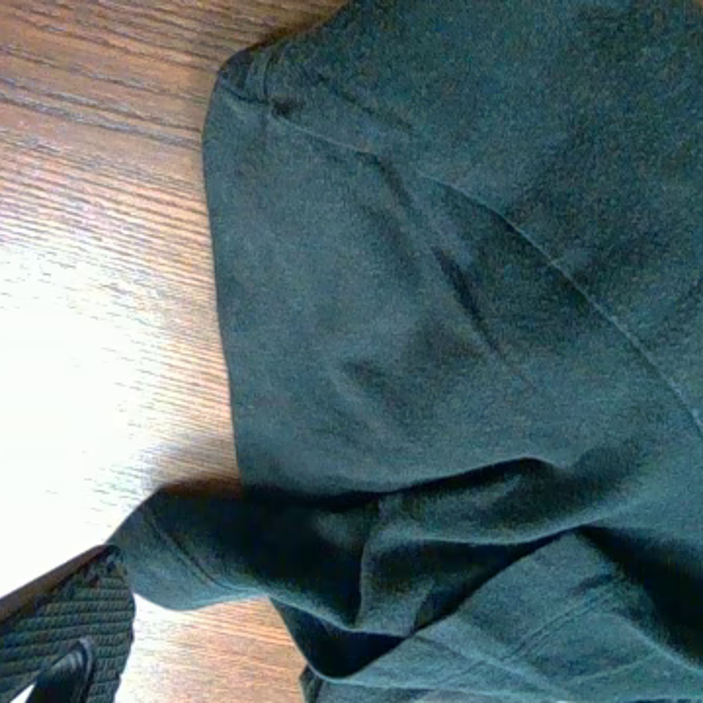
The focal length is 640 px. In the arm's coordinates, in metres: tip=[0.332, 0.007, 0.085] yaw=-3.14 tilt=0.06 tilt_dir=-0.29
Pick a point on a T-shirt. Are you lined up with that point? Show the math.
T-shirt: pixel (618, 350)
Where the gripper would land: (461, 336)
Error right in the image: about 0.044 m
Error up in the image: about -0.002 m
Image right, in the arm's axes = (cos(yaw), sin(yaw)) = (cos(-3.14), sin(-3.14)) = (-1.000, -0.002)
Image up, in the arm's axes = (-sin(yaw), cos(yaw)) = (0.002, -1.000)
Move = error right * image right + error up * image up = 0.044 * (-1.000, -0.002) + (-0.002) * (0.002, -1.000) = (-0.044, 0.002) m
Target = tip + move = (0.332, 0.007) + (-0.044, 0.002) = (0.288, 0.009) m
Length of the move = sqrt((-0.044)^2 + 0.002^2) = 0.044 m
Lined up (within 0.02 m)? 0.044 >= 0.02, so no
